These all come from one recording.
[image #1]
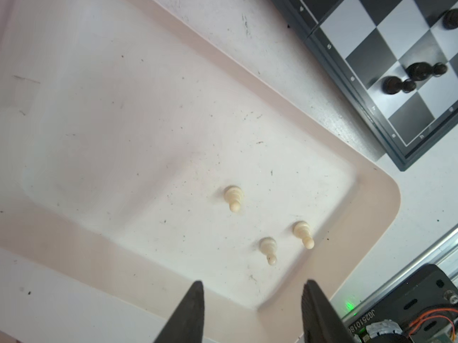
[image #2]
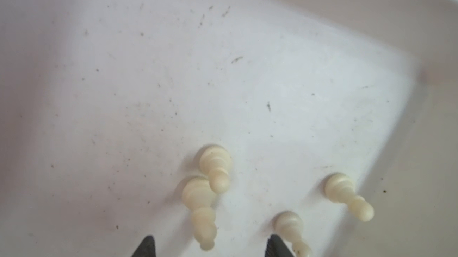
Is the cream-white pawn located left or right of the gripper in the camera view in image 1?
Right

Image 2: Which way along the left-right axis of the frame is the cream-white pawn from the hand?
Right

